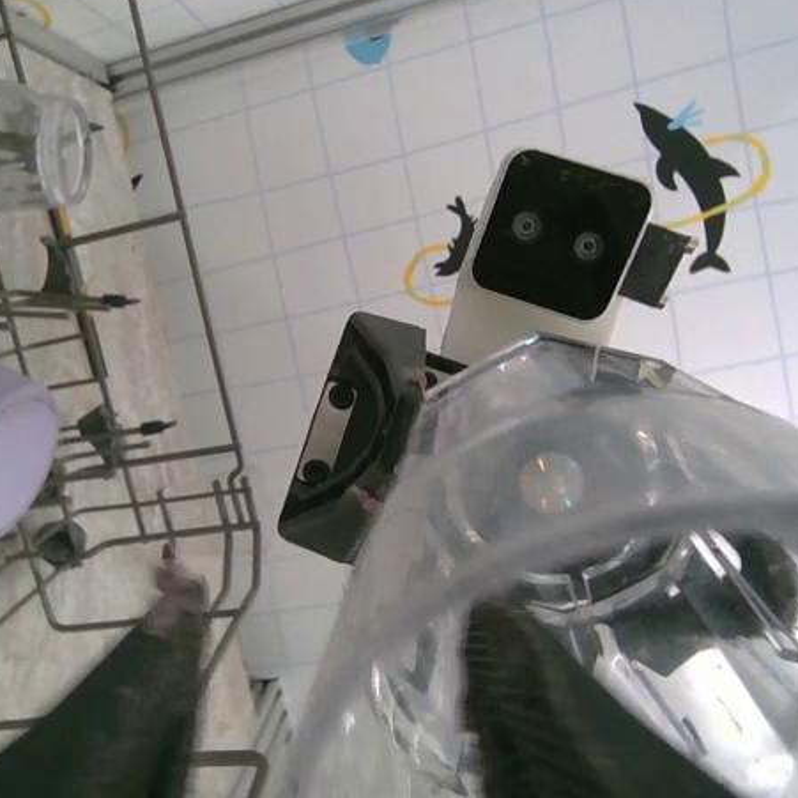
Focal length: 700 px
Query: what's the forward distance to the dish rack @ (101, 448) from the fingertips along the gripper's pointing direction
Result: 12.1 in
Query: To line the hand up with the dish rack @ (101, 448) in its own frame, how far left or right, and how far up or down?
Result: left: 5.8 in; down: 6.9 in
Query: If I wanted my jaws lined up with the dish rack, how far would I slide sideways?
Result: left: 5.8 in
